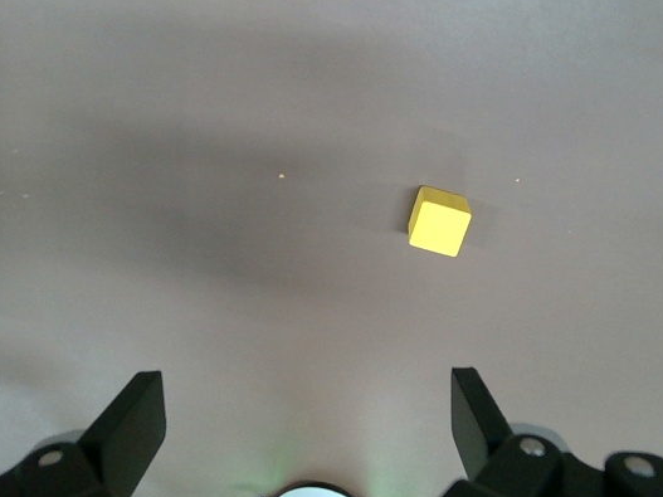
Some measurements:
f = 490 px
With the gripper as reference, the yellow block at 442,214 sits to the right.
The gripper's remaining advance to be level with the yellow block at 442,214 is 31.6 centimeters.
